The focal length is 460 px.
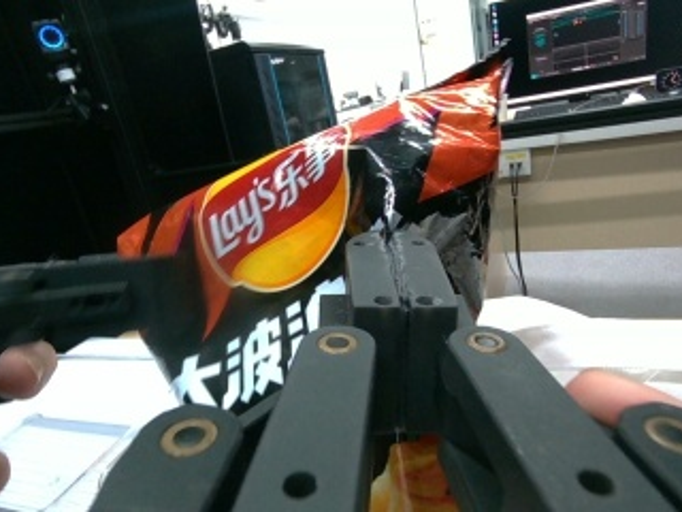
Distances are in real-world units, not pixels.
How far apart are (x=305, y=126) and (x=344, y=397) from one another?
1.881 meters

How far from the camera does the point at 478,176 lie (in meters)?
0.159

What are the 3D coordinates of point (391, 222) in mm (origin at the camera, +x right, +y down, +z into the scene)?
(16, -11, 147)

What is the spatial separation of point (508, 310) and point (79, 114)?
1.456 m

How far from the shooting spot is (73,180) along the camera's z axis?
1399mm

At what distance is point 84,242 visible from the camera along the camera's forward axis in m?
1.432

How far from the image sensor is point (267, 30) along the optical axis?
5028mm

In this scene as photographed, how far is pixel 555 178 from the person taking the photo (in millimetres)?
1414

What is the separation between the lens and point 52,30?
1.295 meters

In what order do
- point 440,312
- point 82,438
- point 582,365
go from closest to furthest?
point 440,312
point 582,365
point 82,438

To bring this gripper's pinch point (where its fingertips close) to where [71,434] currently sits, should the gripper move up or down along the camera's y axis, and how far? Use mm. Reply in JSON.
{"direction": "down", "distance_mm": 171}

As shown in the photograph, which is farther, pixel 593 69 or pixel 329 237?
pixel 593 69

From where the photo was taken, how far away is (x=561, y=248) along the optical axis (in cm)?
149.0

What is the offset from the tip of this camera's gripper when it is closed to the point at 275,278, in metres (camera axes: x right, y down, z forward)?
(-0.037, 0.000, 0.057)

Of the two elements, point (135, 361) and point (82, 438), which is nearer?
point (82, 438)

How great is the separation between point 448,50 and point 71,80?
396.6cm

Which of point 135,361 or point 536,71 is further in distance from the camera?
point 536,71

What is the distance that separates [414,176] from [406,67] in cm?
505.7

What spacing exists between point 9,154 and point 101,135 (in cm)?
27.3

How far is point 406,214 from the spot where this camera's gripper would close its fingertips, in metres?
0.044

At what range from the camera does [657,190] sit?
1.324 m

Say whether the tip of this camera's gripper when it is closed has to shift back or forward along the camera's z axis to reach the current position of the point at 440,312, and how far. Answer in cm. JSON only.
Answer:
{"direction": "back", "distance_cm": 2.8}

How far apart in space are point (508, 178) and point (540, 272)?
85.8 centimetres

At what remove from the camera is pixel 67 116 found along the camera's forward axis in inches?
52.96

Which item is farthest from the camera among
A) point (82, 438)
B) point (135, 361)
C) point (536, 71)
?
point (536, 71)

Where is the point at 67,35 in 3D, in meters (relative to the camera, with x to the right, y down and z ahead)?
(-0.766, -0.619, 1.317)

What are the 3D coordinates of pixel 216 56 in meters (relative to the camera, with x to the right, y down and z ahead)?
(-0.398, -0.639, 1.495)
